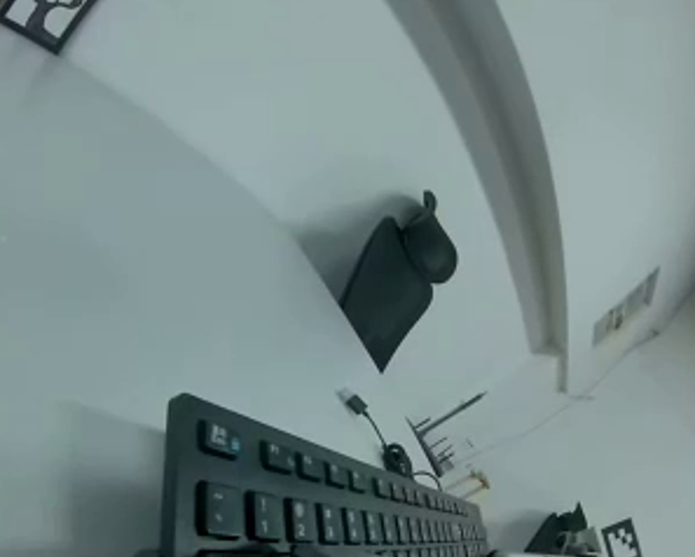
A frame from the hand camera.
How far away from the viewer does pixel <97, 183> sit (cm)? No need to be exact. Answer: Approximately 23 cm.
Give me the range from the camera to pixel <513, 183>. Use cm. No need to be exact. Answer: Approximately 124 cm.
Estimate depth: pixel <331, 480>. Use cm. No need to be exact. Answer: Approximately 12 cm.
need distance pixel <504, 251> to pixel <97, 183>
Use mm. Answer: Approximately 1426 mm.
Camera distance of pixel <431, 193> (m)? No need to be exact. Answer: Approximately 1.04 m.
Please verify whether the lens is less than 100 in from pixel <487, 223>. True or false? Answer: True.
